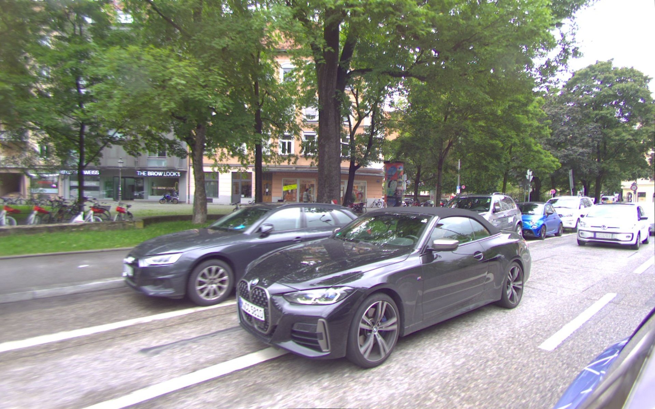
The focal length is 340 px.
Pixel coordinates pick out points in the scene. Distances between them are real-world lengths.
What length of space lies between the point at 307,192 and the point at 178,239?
2193cm

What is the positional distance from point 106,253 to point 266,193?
3288cm

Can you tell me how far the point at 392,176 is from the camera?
82.2ft

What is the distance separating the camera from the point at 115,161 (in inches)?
1356

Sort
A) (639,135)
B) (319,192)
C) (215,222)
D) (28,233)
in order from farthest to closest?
(639,135) > (319,192) > (28,233) > (215,222)

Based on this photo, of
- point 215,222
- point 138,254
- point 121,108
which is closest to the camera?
point 138,254

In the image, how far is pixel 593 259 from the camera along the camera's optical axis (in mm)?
8621

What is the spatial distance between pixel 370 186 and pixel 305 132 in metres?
9.37

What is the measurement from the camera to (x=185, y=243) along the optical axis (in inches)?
187

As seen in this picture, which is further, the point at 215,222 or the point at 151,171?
the point at 151,171

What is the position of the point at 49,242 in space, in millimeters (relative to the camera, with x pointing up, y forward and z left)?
(-994, 8274, 6686)

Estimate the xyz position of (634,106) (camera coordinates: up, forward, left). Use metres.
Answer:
(9.34, 35.02, -32.16)

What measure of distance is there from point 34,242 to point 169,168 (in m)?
27.7

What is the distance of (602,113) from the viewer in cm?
3506

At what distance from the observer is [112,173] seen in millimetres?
35744

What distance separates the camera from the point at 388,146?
27.4m

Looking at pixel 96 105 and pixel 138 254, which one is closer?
pixel 138 254

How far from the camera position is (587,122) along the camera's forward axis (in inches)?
1394

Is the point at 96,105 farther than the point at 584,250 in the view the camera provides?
No

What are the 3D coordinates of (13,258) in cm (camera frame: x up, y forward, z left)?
(-112, 680, 622)

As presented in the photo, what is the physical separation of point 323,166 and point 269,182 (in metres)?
22.3

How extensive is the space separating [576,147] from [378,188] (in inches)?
791

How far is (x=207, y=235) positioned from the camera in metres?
5.05
